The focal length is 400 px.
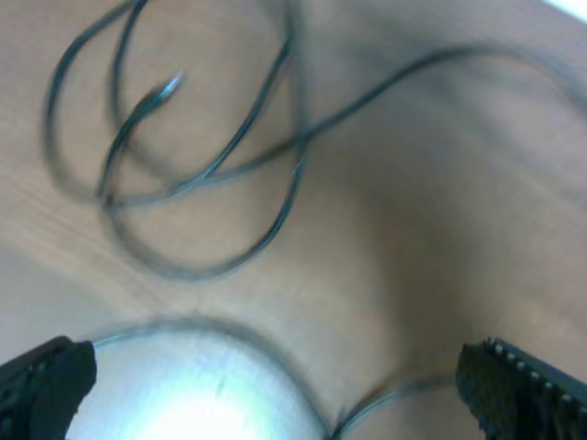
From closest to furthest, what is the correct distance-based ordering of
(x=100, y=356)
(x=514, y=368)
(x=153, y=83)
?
(x=514, y=368) < (x=100, y=356) < (x=153, y=83)

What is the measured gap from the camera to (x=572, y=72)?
285mm

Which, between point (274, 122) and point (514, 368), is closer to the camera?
point (514, 368)

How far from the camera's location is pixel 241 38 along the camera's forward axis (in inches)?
11.09

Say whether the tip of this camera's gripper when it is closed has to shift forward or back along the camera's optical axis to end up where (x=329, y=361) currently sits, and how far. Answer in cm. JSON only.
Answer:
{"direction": "forward", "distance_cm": 15.5}

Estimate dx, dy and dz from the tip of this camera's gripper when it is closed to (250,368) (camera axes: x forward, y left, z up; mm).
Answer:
(153, 23, -59)

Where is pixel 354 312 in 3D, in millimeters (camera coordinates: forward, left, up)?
(255, -38, -59)

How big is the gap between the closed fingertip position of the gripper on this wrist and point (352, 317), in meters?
0.168

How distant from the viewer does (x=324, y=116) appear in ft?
0.901

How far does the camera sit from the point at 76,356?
0.087 m

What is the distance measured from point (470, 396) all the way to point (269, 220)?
182 millimetres

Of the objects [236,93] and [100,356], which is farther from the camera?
[236,93]

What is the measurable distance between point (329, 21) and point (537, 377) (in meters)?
0.274

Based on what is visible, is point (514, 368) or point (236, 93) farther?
point (236, 93)

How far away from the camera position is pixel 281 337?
0.825ft

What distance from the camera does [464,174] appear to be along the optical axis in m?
0.272

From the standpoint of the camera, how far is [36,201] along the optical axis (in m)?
0.259

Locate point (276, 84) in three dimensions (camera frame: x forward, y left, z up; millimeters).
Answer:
(277, 12, 94)

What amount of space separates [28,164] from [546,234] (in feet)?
1.151

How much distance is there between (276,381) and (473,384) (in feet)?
0.573

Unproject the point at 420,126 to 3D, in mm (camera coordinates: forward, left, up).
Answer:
(276, -86, 64)

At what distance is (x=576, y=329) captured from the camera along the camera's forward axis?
25.9 centimetres

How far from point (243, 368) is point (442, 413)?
0.414ft

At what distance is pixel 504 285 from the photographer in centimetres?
26.1

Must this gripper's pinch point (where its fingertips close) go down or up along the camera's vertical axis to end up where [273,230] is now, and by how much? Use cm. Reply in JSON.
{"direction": "up", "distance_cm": 2.7}

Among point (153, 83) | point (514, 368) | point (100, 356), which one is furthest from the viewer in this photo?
point (153, 83)

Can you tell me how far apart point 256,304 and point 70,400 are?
0.564 ft
